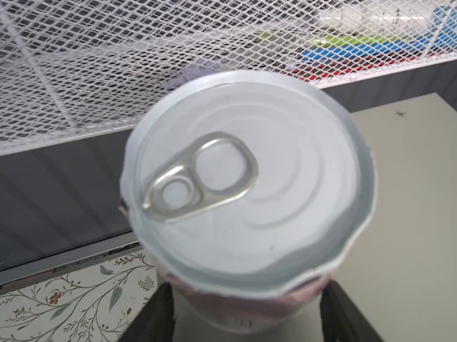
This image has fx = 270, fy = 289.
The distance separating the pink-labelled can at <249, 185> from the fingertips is 4.5 cm.
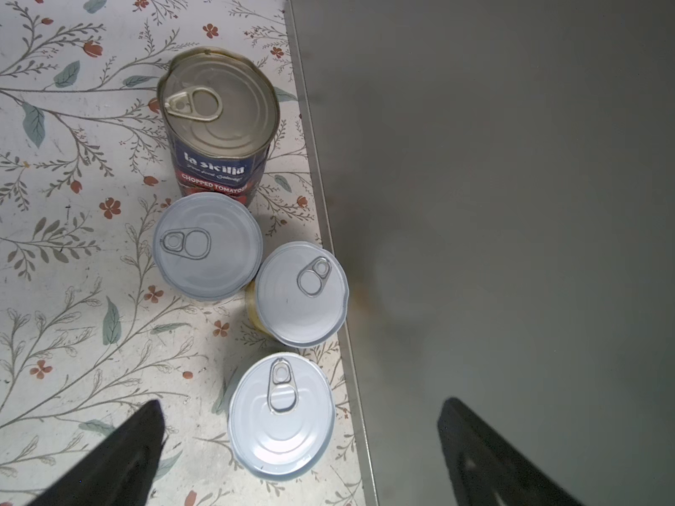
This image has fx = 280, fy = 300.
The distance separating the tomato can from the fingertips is 15.6 cm.
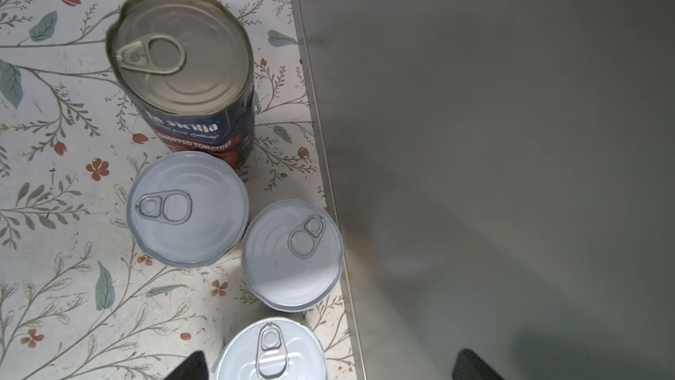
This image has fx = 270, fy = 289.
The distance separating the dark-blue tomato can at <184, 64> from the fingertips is 16.3 cm.
